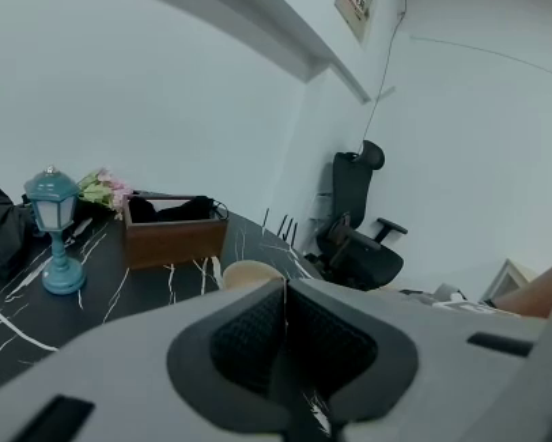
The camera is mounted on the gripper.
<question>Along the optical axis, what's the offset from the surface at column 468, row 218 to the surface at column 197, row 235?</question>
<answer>Something like -702 millimeters.</answer>
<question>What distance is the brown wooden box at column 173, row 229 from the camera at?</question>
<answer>I'd say 357 millimeters.</answer>
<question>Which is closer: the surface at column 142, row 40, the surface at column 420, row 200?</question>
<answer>Closer: the surface at column 142, row 40</answer>
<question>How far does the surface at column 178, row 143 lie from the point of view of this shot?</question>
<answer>The depth is 633 millimeters.</answer>
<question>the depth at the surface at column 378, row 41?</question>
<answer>About 968 millimeters from the camera.</answer>
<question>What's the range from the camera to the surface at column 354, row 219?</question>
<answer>Looks like 1413 millimeters.</answer>
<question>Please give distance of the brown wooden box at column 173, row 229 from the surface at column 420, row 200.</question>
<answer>Best guess: 1519 millimeters.</answer>
